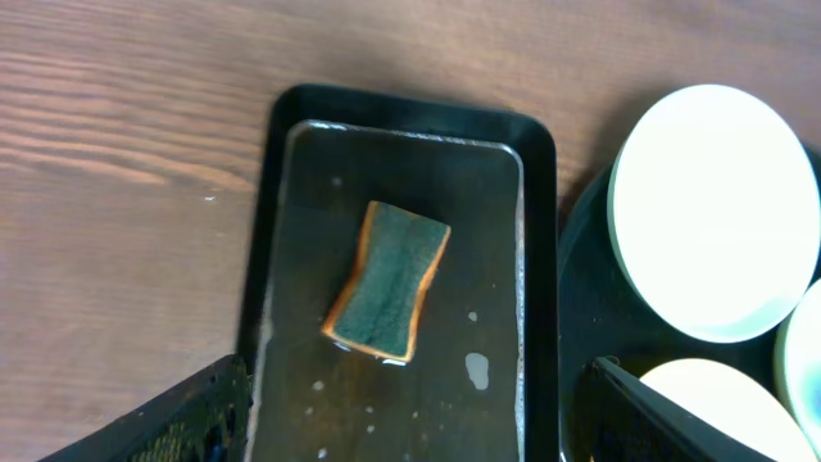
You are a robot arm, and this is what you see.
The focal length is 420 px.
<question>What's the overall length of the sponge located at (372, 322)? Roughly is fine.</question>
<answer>3 inches</answer>
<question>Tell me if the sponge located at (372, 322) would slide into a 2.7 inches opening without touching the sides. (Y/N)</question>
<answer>Y</answer>
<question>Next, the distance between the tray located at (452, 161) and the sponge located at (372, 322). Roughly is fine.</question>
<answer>5 inches</answer>
